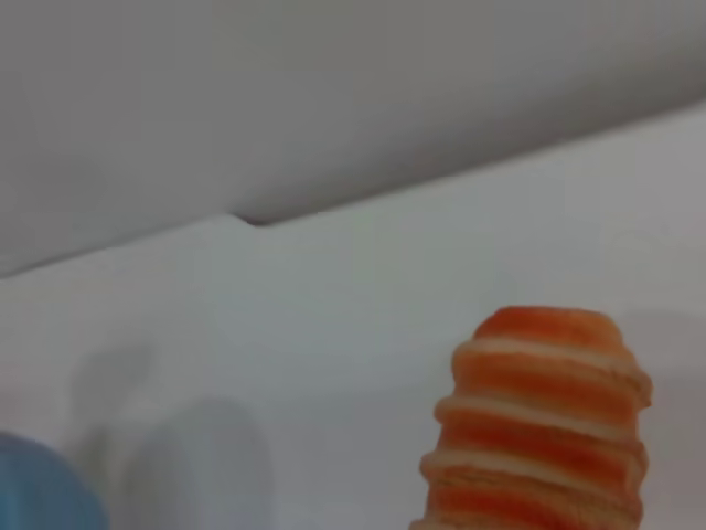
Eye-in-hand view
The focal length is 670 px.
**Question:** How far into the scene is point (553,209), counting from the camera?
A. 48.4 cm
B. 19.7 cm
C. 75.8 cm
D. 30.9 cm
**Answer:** D

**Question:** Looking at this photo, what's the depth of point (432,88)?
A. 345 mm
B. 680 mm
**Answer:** A

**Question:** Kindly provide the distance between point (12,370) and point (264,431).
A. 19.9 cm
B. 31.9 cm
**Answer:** B

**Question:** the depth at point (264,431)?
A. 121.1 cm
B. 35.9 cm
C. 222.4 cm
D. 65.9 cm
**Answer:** B

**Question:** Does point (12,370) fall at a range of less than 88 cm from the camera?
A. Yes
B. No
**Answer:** A

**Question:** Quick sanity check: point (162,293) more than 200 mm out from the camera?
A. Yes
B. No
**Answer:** A

